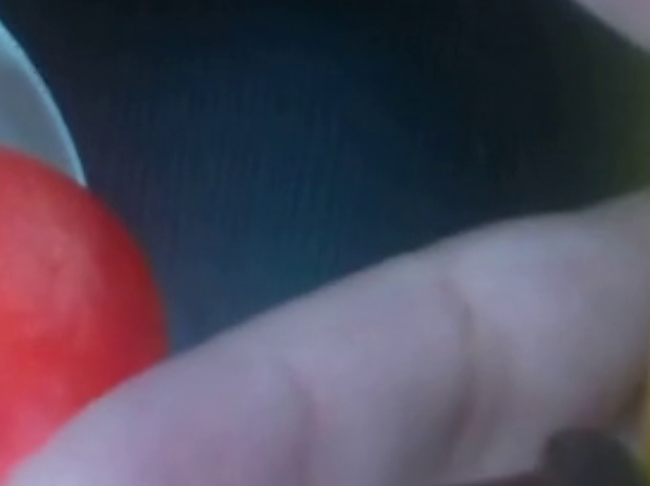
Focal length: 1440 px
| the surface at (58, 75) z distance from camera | 36.2 cm. |
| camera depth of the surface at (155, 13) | 37.3 cm. |
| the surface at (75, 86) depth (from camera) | 36.4 cm. |
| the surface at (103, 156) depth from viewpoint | 37.0 cm. |
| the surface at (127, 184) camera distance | 37.4 cm. |
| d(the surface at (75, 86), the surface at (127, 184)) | 2.9 cm. |
